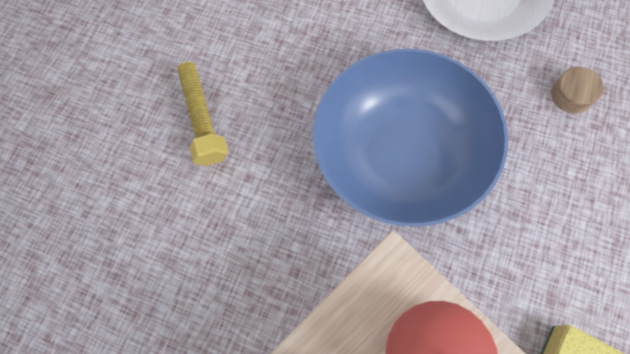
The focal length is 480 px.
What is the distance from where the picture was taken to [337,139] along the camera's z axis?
466mm

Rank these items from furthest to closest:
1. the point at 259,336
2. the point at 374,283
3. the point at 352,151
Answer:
the point at 352,151 > the point at 259,336 > the point at 374,283

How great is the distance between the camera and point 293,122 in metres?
0.49

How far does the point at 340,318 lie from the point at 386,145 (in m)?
0.19

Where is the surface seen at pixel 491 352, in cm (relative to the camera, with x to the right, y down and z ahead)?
(10.4, 10.4, 28.5)

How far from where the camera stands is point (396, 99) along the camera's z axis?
48.4 cm

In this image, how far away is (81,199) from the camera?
480 millimetres

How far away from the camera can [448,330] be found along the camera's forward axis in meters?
0.28

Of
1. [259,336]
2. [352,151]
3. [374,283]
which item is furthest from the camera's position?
[352,151]

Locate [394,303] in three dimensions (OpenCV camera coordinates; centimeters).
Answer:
(5.8, 9.1, 34.8)

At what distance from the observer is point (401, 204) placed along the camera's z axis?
0.45 meters

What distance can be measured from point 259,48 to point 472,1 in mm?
236

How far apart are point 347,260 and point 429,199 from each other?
0.10 m

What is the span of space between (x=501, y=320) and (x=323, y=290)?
15.8 centimetres

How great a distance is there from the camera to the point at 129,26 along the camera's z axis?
54.1 centimetres

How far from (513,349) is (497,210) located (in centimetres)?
15.3

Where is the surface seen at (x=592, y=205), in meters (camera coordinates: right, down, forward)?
(0.259, 0.027, 0.451)

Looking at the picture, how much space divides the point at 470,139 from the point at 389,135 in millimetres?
76

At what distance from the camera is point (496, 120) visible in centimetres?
43.5

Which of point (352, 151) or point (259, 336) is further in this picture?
point (352, 151)

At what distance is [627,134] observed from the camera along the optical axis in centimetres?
47.1

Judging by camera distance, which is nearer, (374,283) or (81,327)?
(374,283)
